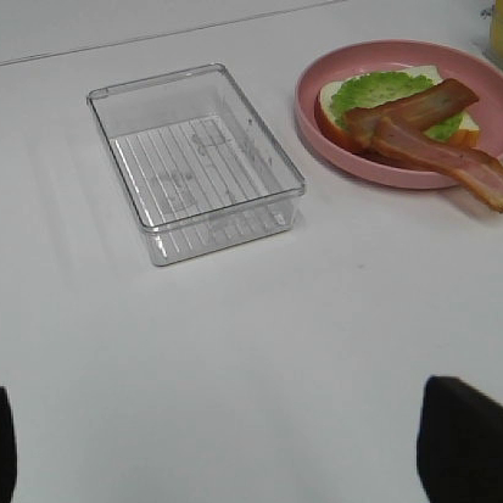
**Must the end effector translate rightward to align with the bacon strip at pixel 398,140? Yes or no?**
yes

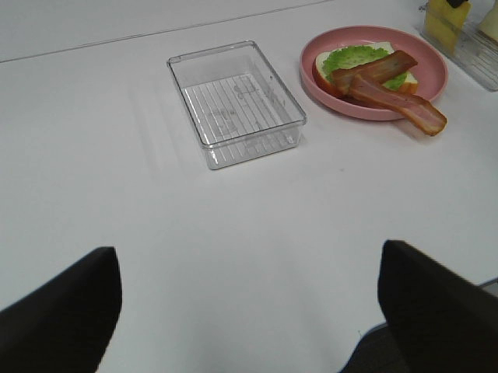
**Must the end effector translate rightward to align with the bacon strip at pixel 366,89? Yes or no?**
yes

